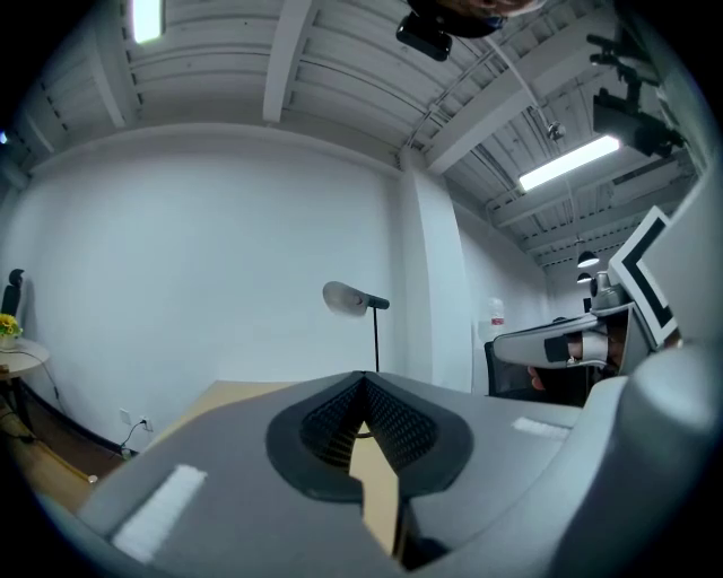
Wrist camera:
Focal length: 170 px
[request] The spot at <451, 229>: how much farther than the spot at <276, 292>?
[reply] 19.6 inches
[request] Find the depth of the spot at <429, 356>.
[reply] 42.8 inches
[request] How far is the spot at <277, 152> from me, looking through this camera?
[reply] 44.8 inches
[request] How far does the camera sit from the spot at <385, 400>?
[reply] 3.2 inches
[request] I want to know how far the spot at <484, 278> is from the camera.
[reply] 79.6 inches
[request] how far between the spot at <277, 152> and the spot at <451, 229>
[reply] 67.5 inches
[request] Tell me the distance between the camera and the spot at <294, 329>.
[reply] 38.7 inches
